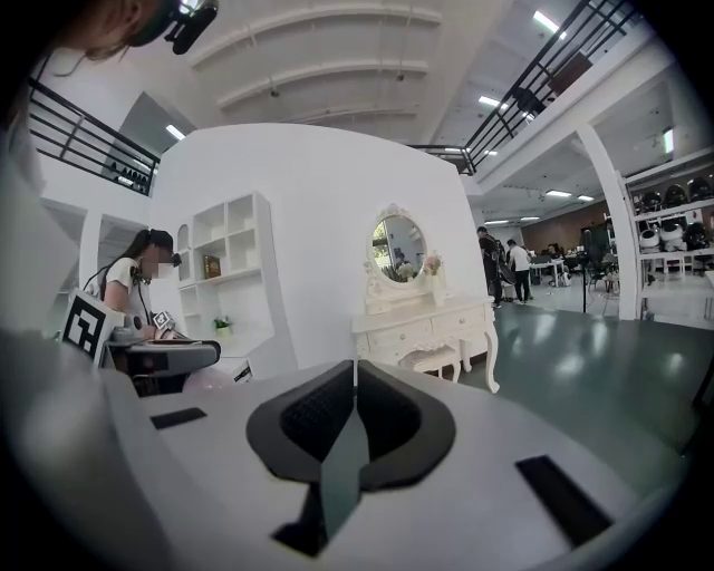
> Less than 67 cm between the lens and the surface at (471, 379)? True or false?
false
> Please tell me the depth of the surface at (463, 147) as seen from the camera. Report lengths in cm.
roughly 279.2 cm
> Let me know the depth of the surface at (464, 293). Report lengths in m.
roughly 1.298 m
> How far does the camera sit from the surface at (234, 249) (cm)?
roughly 118.3 cm
